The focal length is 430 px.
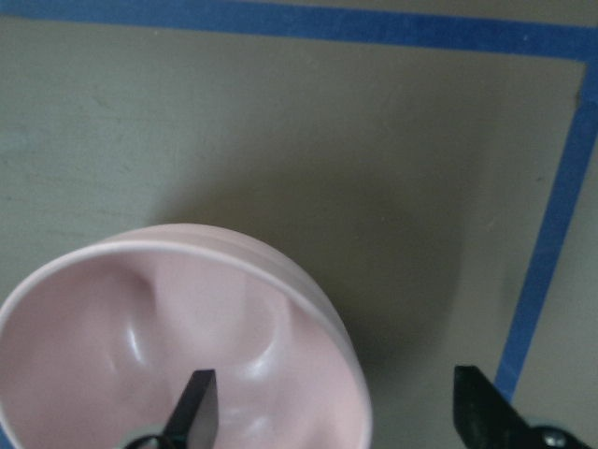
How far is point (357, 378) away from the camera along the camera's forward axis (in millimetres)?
120

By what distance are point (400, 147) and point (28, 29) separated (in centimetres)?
13.4

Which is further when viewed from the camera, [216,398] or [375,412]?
[375,412]

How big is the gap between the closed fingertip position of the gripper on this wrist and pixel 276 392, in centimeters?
3.2

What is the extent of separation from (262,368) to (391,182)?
0.094 metres

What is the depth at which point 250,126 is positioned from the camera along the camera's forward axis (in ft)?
0.502

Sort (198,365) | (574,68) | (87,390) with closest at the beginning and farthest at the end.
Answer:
(574,68) < (87,390) < (198,365)

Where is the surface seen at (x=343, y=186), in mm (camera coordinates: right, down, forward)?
(16, -14, 158)

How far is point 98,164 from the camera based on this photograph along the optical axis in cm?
16.3

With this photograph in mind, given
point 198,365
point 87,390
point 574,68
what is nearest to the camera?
point 574,68

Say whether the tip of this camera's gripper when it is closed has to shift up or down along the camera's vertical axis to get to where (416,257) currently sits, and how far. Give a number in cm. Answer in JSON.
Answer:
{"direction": "up", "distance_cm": 4.6}

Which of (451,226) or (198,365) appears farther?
(198,365)

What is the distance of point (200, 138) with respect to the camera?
15.6cm

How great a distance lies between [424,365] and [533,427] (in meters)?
0.076

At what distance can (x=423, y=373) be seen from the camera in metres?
0.186

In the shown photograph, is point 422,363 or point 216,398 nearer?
point 216,398

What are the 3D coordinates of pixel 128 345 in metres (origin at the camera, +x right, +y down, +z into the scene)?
(-0.070, 0.049, 0.177)

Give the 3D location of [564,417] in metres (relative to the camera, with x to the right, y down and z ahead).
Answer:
(0.116, 0.084, 0.188)

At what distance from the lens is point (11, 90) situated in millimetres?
155

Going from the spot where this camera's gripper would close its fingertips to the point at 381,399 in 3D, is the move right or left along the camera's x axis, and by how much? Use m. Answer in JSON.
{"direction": "right", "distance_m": 0.024}

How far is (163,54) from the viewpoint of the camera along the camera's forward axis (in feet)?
0.481

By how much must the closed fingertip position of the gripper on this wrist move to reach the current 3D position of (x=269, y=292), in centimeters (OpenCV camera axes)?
(-2.4, -3.2, 0.9)

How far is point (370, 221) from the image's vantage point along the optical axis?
0.162 metres

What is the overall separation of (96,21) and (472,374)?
169 millimetres

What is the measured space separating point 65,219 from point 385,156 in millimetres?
127

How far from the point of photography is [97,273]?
0.157 metres

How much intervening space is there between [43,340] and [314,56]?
0.430ft
